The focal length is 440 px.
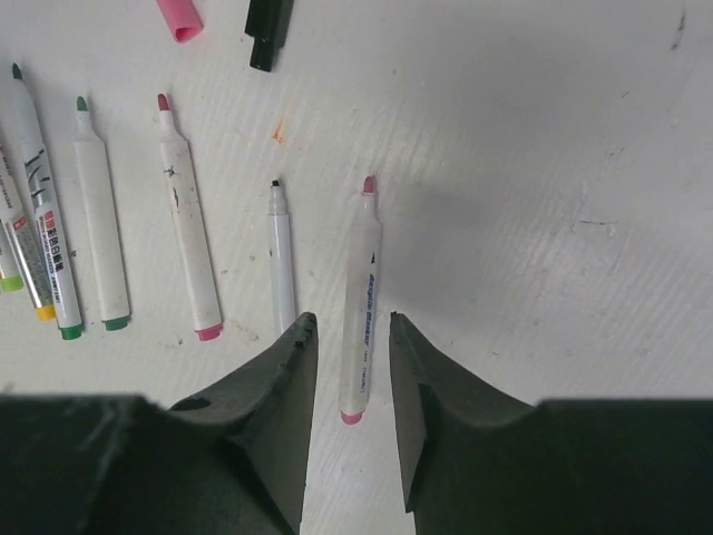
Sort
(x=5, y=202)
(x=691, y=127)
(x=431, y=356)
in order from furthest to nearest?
(x=5, y=202) → (x=691, y=127) → (x=431, y=356)

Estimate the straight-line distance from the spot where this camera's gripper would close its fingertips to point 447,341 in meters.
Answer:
0.058

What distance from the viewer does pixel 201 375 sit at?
0.223 m

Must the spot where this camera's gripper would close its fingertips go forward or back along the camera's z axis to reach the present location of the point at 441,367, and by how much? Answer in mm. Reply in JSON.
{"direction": "back", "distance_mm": 53}

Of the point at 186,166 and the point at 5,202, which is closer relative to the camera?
the point at 186,166

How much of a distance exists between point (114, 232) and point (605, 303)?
224 mm

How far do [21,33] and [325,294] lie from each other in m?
0.185

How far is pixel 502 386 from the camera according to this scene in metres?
0.189

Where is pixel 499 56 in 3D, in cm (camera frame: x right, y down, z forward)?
(5.2, -7.9, 15.9)

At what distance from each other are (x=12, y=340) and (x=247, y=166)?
0.181 m

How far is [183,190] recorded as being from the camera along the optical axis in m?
0.191

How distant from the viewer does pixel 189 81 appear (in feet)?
0.614

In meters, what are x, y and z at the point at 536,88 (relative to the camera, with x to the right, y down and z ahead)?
(0.066, -0.067, 0.159)

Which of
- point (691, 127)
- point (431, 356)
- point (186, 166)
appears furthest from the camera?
point (186, 166)

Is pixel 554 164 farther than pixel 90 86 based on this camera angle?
No

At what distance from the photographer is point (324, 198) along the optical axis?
18.6 centimetres

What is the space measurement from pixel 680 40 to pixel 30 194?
28.9cm

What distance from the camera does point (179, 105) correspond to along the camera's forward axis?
0.191m

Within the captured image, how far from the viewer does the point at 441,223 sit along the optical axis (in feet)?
0.585

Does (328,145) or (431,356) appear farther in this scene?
(328,145)

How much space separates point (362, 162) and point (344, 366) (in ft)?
0.295

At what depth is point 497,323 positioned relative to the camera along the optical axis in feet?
0.601

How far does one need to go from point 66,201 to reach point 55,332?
0.076 metres

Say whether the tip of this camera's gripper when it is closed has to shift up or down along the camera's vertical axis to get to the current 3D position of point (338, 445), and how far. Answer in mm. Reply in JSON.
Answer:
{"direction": "down", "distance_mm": 69}

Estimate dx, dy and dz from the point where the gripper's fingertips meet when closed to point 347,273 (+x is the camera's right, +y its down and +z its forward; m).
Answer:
(-0.003, -0.016, 0.041)

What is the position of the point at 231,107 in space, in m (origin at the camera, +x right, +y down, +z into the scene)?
(-0.055, -0.070, 0.186)

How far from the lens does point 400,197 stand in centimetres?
17.9
